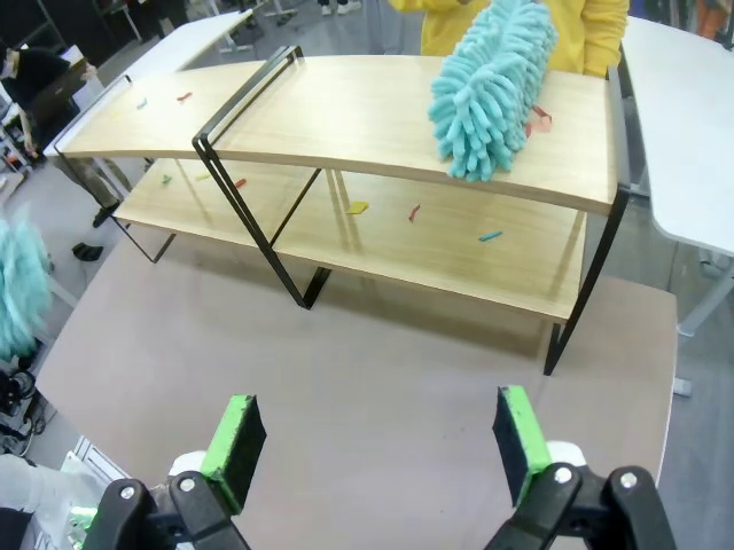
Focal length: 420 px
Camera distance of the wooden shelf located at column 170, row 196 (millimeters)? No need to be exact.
Approximately 694 millimetres
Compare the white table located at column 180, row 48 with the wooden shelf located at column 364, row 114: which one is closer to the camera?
The wooden shelf
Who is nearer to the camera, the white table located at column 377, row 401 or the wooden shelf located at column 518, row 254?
The wooden shelf
